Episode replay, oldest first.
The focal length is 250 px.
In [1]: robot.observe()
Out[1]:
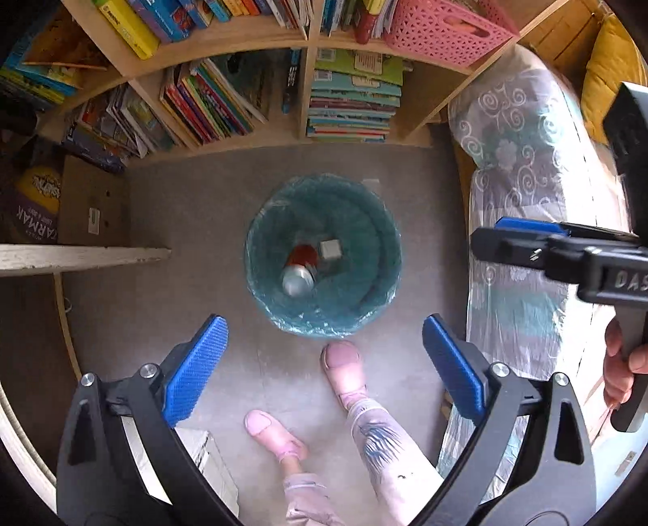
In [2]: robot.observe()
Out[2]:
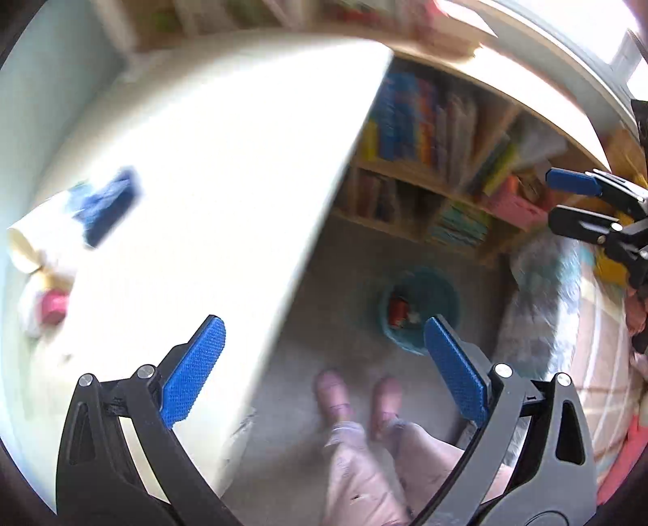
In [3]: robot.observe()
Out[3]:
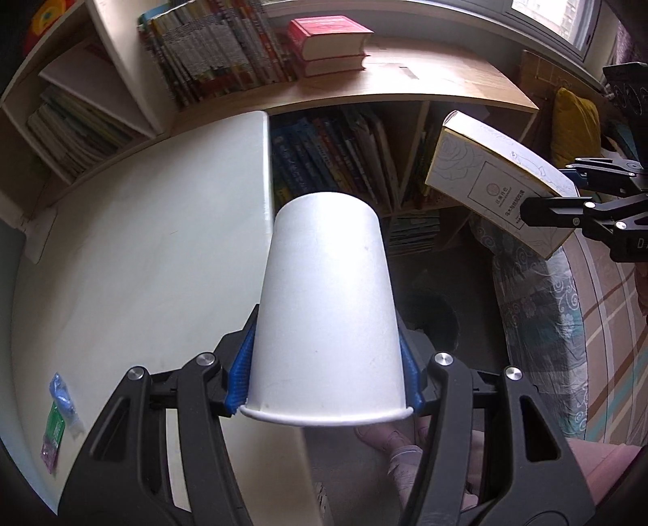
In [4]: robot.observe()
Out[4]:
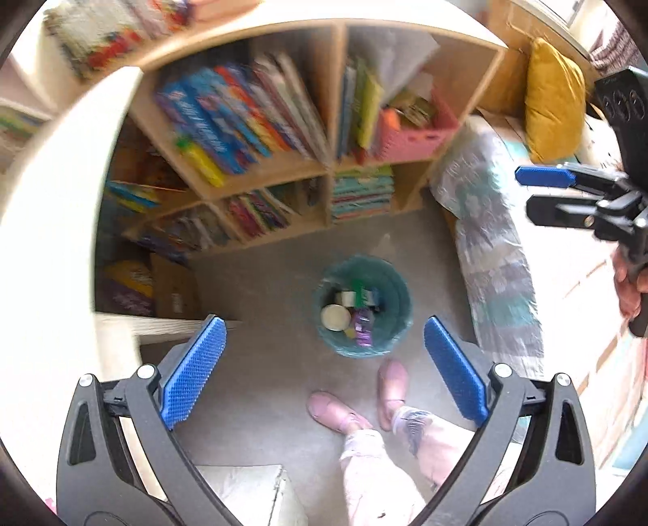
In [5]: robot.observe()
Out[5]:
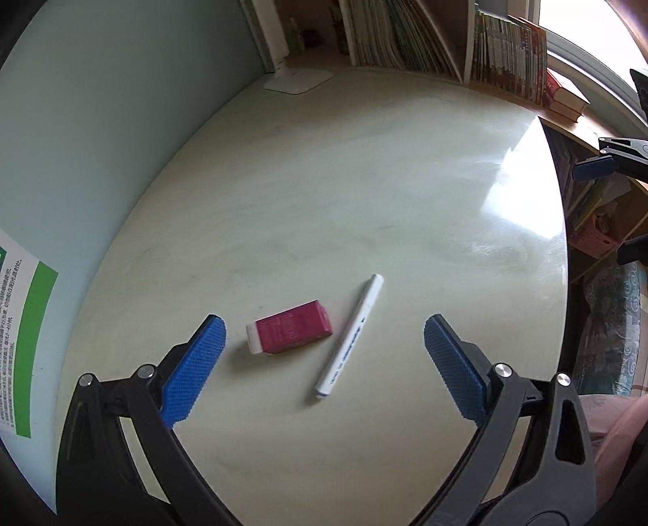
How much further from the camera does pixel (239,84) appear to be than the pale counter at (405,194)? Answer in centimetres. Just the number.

23.7

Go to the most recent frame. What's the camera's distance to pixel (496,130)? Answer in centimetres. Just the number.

29.1

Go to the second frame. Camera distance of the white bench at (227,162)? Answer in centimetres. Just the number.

20.7

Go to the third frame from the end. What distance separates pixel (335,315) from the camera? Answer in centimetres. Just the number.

7.3

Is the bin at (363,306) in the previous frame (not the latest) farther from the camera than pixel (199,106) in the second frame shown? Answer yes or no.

Yes

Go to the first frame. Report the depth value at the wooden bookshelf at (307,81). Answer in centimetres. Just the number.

36.1

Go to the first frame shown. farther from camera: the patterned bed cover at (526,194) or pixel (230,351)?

pixel (230,351)

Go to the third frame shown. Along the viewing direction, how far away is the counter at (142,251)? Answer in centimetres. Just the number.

20.5

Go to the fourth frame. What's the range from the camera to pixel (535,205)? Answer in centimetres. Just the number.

9.8

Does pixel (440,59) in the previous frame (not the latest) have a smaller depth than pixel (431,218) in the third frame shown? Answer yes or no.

Yes

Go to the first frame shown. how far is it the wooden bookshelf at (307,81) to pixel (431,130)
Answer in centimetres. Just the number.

51.5

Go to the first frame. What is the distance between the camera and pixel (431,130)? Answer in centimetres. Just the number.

69.2

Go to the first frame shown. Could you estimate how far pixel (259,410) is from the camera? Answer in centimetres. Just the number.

61.0

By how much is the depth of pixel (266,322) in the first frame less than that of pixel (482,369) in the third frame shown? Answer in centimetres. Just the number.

15.8

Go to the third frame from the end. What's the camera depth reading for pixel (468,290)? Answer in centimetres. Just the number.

91.4

